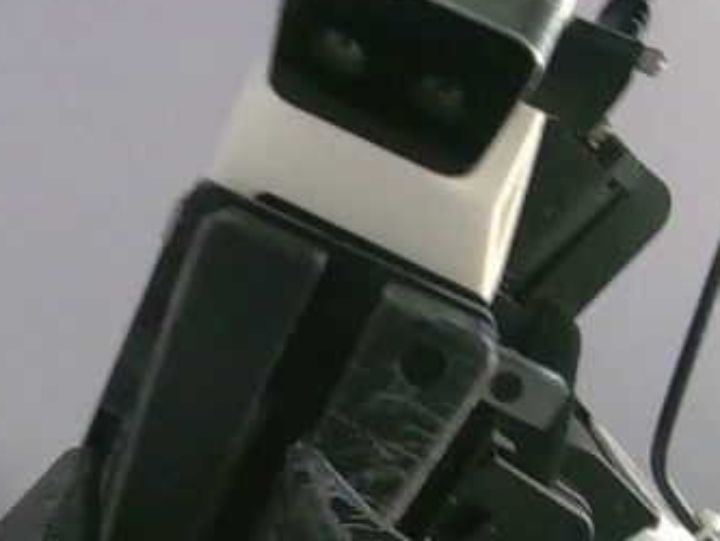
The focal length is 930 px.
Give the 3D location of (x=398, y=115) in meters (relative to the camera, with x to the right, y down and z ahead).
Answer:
(0.006, -0.026, 0.161)

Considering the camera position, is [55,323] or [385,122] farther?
[55,323]

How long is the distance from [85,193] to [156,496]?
53.8 centimetres

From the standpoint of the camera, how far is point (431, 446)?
0.154m

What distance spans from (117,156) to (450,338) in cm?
53.4

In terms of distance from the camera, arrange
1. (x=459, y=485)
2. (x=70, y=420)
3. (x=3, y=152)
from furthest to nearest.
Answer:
(x=70, y=420), (x=3, y=152), (x=459, y=485)

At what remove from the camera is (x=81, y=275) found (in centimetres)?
66.8

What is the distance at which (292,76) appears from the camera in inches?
6.42

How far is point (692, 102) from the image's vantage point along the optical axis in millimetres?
653

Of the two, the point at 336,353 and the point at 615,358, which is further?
the point at 615,358

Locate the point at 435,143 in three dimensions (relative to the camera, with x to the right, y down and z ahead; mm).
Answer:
(12, -21, 164)

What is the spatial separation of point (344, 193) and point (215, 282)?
0.102ft

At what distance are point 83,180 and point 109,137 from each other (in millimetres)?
37

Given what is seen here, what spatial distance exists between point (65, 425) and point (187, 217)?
0.594m

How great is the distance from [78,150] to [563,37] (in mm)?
541

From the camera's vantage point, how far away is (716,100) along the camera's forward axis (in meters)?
0.653

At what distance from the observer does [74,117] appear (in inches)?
24.97

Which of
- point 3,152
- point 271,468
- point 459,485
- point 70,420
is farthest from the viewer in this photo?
point 70,420

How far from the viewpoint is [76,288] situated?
67.1cm

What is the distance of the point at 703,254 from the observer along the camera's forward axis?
68.4 cm

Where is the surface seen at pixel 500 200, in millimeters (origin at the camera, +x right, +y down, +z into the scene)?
(24, -12, 172)

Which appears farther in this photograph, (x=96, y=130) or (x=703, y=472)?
(x=703, y=472)

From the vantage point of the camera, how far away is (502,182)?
170mm
